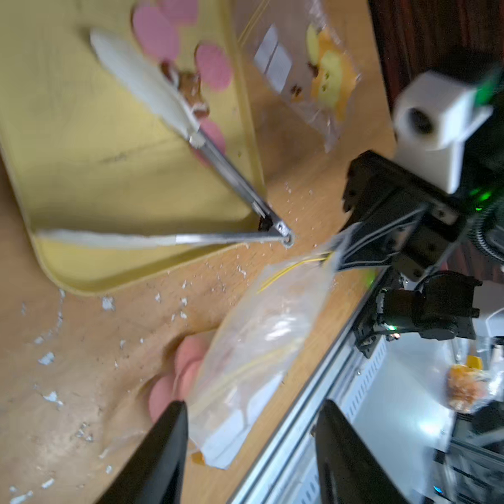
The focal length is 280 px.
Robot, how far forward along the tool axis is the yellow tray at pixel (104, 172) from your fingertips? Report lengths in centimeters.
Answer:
16.4 cm
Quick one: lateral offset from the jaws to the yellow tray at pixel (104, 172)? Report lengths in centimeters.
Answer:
11.1 cm left
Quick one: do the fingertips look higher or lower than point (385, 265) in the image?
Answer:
Lower
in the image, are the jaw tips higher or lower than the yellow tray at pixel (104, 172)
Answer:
Lower
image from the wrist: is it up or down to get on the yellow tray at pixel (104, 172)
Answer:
Up
